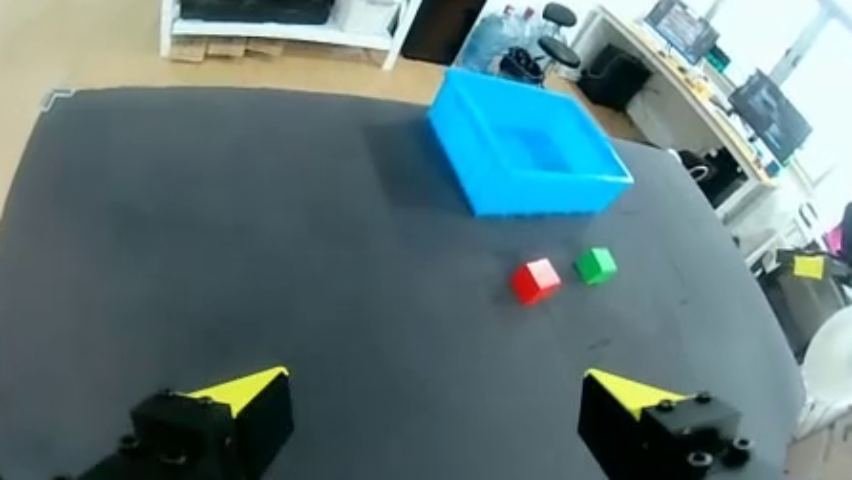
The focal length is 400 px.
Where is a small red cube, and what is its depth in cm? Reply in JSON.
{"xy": [533, 282], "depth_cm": 35.4}
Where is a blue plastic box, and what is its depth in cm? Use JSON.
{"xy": [524, 148], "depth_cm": 52.6}
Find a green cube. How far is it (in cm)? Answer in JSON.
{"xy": [596, 266], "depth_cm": 40.7}
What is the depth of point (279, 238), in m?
0.302
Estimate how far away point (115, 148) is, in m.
0.270
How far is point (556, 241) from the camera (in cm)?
44.2
